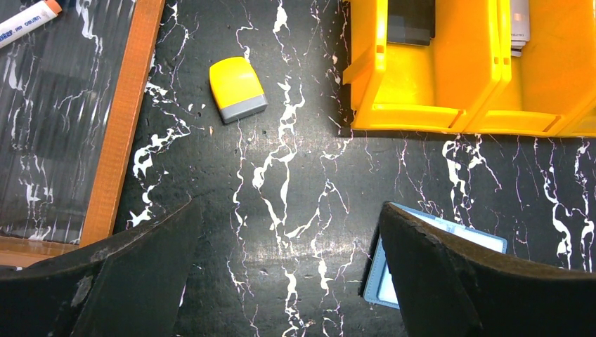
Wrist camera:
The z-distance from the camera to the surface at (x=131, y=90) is 9.9 in.
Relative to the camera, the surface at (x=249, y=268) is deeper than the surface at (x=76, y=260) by 8.4 in.
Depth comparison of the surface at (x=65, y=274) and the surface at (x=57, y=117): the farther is the surface at (x=57, y=117).
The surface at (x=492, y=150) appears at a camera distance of 13.9 in.
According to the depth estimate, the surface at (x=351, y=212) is 12.4 in from the camera.
